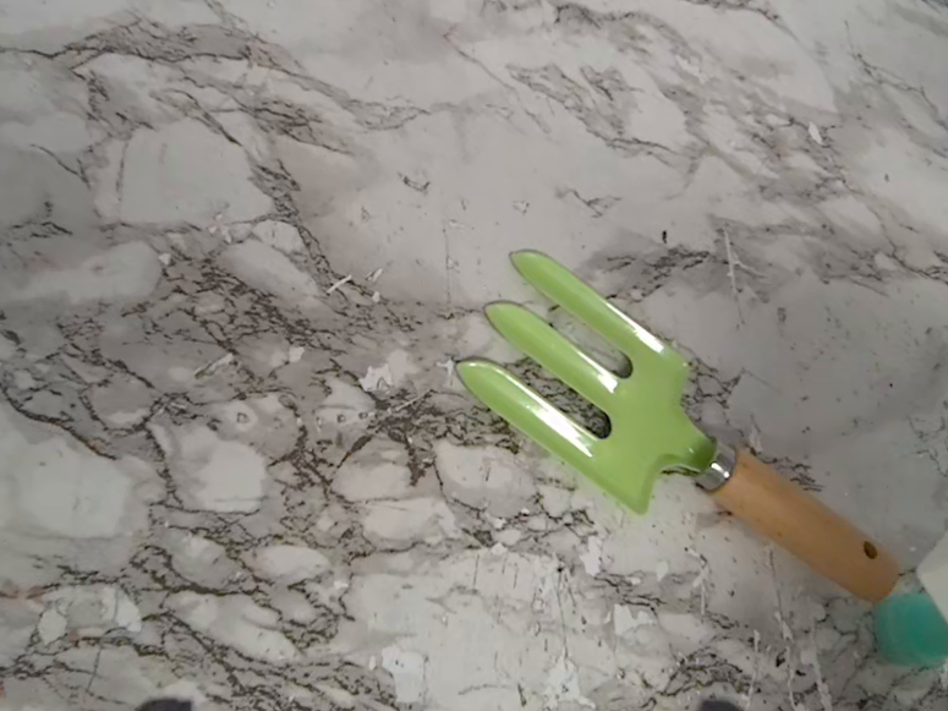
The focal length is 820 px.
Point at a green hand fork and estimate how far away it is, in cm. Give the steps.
Pixel: (652, 442)
Edges: (487, 308), (879, 600)
Size in the image = sqrt((879 - 487)^2 + (600 - 308)^2) = 489 px
Physical size: about 18.9 cm
Distance = focal length * physical size / size in the image = 820 * 18.9 / 489 = 31.7 cm
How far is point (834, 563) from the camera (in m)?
0.32
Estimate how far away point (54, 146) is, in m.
0.27
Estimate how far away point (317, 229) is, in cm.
30.4
